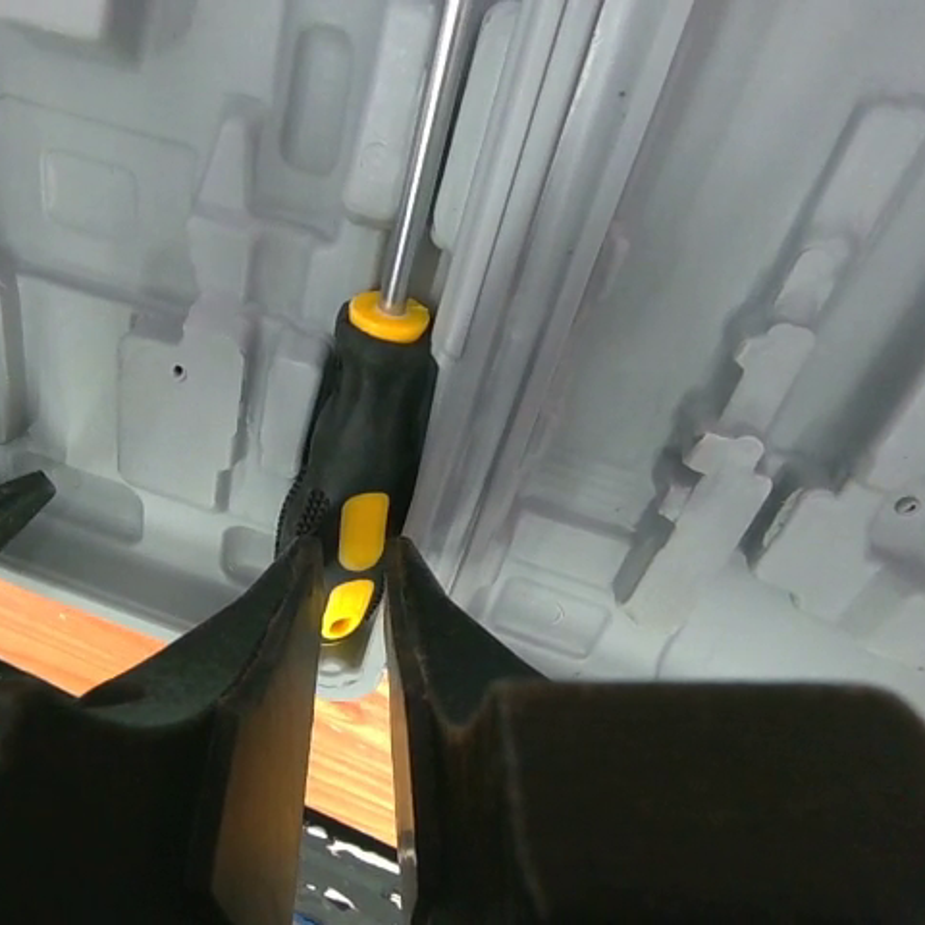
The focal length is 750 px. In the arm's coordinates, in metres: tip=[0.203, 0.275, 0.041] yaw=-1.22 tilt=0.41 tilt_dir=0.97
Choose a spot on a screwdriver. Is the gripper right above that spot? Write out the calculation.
Screwdriver: at (349, 496)
Where the gripper would land: (355, 550)
Error right in the image: about -0.002 m
Error up in the image: about 0.013 m
Image right, in the arm's axes = (cos(yaw), sin(yaw)) = (cos(-1.22), sin(-1.22)) = (0.344, -0.939)
Image up, in the arm's axes = (-sin(yaw), cos(yaw)) = (0.939, 0.344)
Move = error right * image right + error up * image up = -0.002 * (0.344, -0.939) + 0.013 * (0.939, 0.344) = (0.012, 0.006) m
New position = tip + move = (0.203, 0.275) + (0.012, 0.006) = (0.215, 0.281) m
Distance to move = sqrt(0.012^2 + 0.006^2) = 0.013 m
Lined up (within 0.02 m)? 0.013 < 0.02, so yes
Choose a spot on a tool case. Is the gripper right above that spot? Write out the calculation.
Tool case: at (713, 268)
Where the gripper would land: (355, 550)
Error right in the image: about 0.059 m
Error up in the image: about 0.055 m
Image right, in the arm's axes = (cos(yaw), sin(yaw)) = (cos(-1.22), sin(-1.22)) = (0.344, -0.939)
Image up, in the arm's axes = (-sin(yaw), cos(yaw)) = (0.939, 0.344)
Move = error right * image right + error up * image up = 0.059 * (0.344, -0.939) + 0.055 * (0.939, 0.344) = (0.072, -0.036) m
New position = tip + move = (0.203, 0.275) + (0.072, -0.036) = (0.275, 0.239) m
Distance to move = sqrt(0.072^2 + (-0.036)^2) = 0.080 m
Lined up (within 0.02 m)? 0.080 >= 0.02, so no
